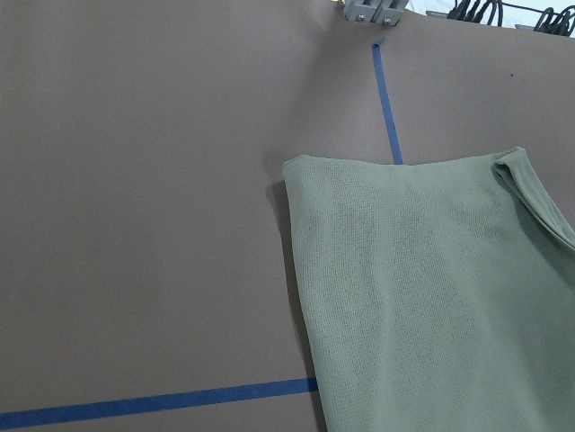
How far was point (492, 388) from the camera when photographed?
35.8cm

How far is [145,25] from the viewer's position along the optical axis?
405mm

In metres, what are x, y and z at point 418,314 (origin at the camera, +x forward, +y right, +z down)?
(0.366, 0.114, 0.084)

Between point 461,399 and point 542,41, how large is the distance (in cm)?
48.2

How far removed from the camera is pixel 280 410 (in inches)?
12.26

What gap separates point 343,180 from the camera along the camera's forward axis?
394 mm

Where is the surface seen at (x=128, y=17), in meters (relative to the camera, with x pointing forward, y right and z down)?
(0.403, -0.155, -0.194)

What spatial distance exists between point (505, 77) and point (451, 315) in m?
0.317

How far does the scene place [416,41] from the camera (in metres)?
0.493

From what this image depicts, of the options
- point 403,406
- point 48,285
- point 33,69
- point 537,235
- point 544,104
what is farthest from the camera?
point 544,104

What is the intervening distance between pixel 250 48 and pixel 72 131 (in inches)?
7.53

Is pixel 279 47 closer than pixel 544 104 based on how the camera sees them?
Yes

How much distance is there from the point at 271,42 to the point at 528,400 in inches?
16.43

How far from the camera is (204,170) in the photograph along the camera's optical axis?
36.6 cm

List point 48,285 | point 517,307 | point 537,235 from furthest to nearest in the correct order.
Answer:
point 537,235
point 517,307
point 48,285

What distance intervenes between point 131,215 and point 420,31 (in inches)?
15.68

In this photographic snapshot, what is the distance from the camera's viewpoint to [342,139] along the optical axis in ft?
1.369

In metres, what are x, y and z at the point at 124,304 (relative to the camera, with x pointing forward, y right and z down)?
(0.310, -0.121, 0.064)

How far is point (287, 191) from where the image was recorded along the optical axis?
375 millimetres

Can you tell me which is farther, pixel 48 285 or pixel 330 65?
pixel 330 65

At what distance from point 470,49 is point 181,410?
504 mm

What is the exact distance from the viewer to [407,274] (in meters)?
0.380

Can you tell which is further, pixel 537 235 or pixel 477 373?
pixel 537 235
